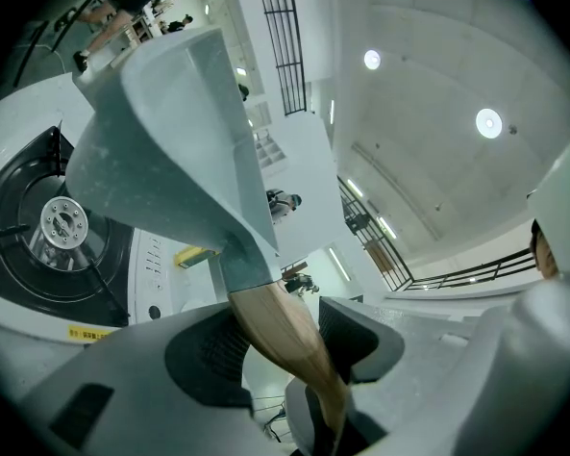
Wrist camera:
**Question:** How far away does pixel (226, 280) sit from the point where this was shot? In feet, please. Reply in plain English.
**Answer:** The distance between the lens and pixel (226, 280) is 0.3 feet.

**Question:** Give me the depth of pixel (377, 166). In feet, please. Reply in plain English.
**Answer:** Pixel (377, 166) appears at a camera distance of 9.7 feet.

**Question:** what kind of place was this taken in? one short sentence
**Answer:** It's a large, white indoor space with a high ceiling and black railings.

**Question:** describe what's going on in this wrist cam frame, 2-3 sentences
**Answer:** A gripper with dark ridged pads is holding a utensil by its wooden handle, with the utensil's broad grey-green head angled up to the left. A gas burner is on the left, and the background is a large white indoor space with ceiling lights and black railings. A few people are partly visible around the edges and in the distance.

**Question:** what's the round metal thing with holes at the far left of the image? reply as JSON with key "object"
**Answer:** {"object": "gas stove burner"}

**Question:** I'd like the distance from the camera to pixel (308, 238). In feet, please. Reply in plain English.
**Answer:** The range from the camera to pixel (308, 238) is 6.5 feet.

